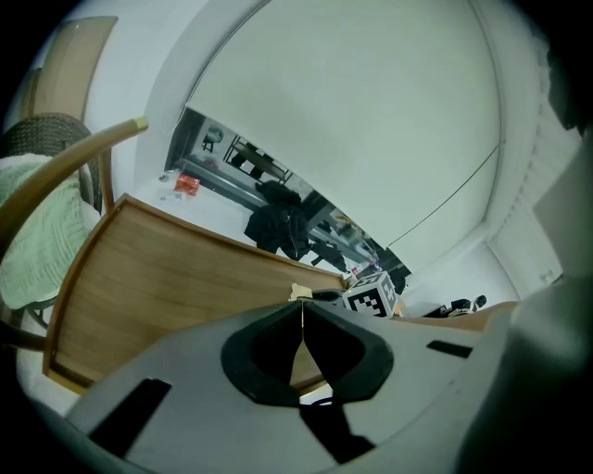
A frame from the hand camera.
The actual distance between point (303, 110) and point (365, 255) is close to 73.5 in.
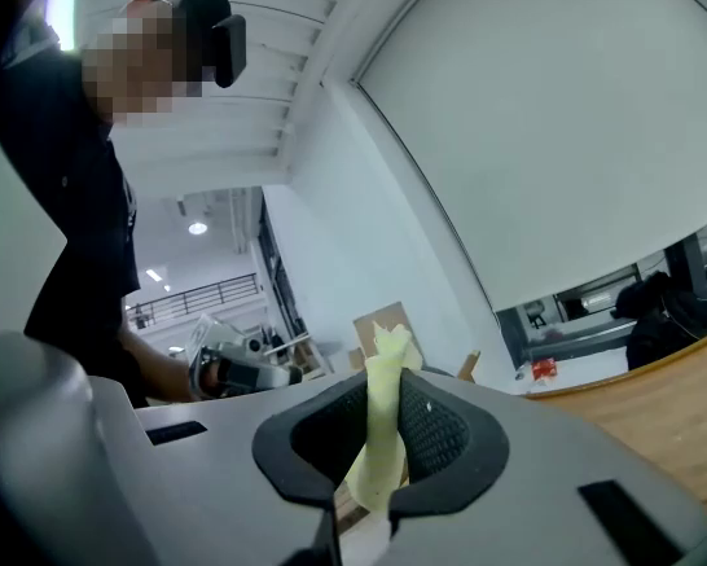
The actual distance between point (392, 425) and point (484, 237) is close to 35.5 in.
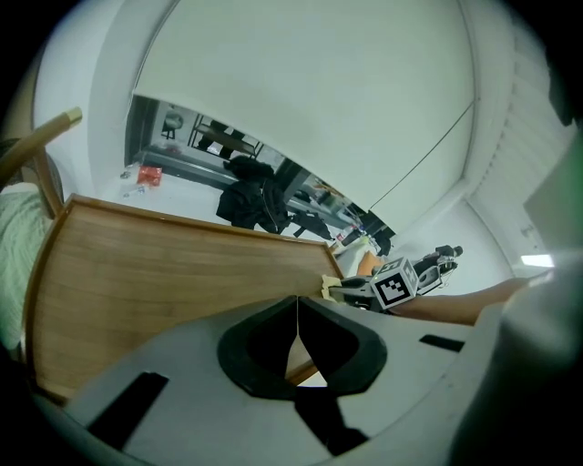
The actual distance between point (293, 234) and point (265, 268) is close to 25.7 in.
